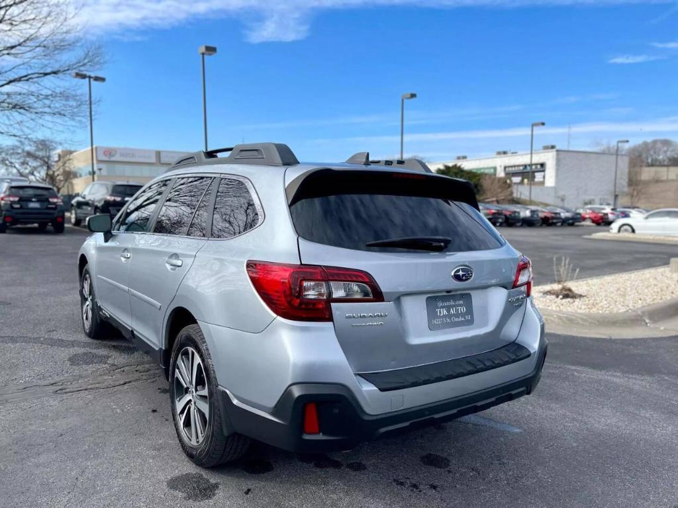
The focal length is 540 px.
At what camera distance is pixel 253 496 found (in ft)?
9.32

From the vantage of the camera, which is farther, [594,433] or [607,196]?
[607,196]

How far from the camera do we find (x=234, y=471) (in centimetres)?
307

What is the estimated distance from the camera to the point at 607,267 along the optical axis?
524 inches

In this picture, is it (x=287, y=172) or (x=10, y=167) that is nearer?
(x=287, y=172)

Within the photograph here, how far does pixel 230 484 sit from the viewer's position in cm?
295

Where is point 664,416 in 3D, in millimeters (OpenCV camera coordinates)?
(2446, 1222, 4066)

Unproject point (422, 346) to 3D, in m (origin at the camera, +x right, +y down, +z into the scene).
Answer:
(0.42, 0.47, 2.74)

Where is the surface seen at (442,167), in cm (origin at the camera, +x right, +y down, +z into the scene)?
(1378, -1149, 7194)

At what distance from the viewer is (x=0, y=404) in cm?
394

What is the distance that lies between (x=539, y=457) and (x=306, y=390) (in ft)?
5.93

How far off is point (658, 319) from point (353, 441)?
6541 mm

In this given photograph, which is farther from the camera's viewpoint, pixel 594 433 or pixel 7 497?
pixel 594 433

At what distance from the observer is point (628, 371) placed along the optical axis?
17.0 ft

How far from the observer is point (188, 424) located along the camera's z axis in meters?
3.24

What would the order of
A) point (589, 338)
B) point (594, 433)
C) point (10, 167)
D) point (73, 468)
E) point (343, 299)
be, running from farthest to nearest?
point (10, 167)
point (589, 338)
point (594, 433)
point (73, 468)
point (343, 299)

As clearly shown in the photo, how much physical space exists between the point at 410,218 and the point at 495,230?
858mm

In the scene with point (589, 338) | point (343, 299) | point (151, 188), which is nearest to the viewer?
point (343, 299)

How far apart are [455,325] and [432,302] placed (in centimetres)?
20

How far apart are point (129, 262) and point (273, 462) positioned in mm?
1974

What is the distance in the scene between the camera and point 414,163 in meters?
3.81

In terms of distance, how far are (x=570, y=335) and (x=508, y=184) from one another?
5805 centimetres

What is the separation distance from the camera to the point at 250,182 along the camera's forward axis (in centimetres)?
309
